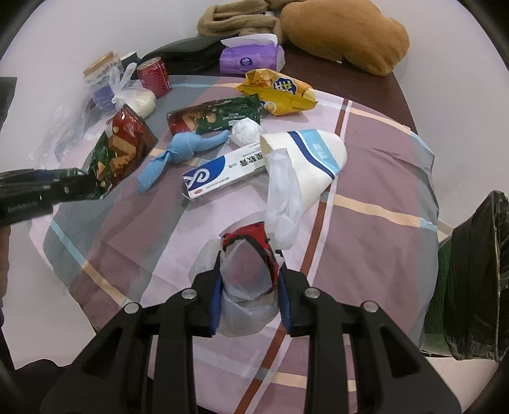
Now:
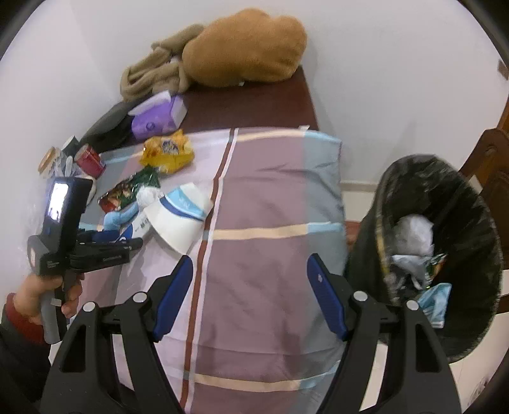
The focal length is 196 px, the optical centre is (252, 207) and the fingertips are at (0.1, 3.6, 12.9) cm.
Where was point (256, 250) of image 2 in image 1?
[378, 229]
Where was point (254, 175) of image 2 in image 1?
[373, 153]
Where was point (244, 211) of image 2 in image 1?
[367, 185]
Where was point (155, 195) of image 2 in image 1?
[260, 130]
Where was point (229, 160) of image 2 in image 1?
[345, 128]
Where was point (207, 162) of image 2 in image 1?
[321, 120]
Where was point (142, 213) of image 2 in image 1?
[248, 148]
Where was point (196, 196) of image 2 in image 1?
[337, 149]
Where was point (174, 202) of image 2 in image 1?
[308, 145]
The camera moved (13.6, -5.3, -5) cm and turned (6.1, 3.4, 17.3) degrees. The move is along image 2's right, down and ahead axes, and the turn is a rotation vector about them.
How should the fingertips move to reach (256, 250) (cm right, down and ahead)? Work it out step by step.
Same point in image 1: (378, 229)
Lens distortion: too large to triangulate
Depth ≈ 25.1 cm
Right of the camera = (x - centre x) × depth / focal length = (256 - 252) × 25.1 / 196 = 0.5 cm
Down from the camera = (y - centre y) × depth / focal length = (250 - 207) × 25.1 / 196 = 5.5 cm
Offset = (right, down, depth) - fingertips = (0.5, 5.5, 25.1) - (0.1, 3.6, 12.9) = (0.4, 1.9, 12.2) cm
Would closing now pinch that exact spot? no
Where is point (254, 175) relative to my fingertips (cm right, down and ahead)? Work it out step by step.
Same point in image 1: (373, 153)
Lens distortion: too large to triangulate
Depth ≈ 31.6 cm
Right of the camera = (x - centre x) × depth / focal length = (254 - 252) × 31.6 / 196 = 0.3 cm
Down from the camera = (y - centre y) × depth / focal length = (175 - 207) × 31.6 / 196 = -5.2 cm
Offset = (right, down, depth) - fingertips = (0.3, -5.2, 31.6) - (0.1, 3.6, 12.9) = (0.2, -8.8, 18.7) cm
Would closing now pinch that exact spot? no
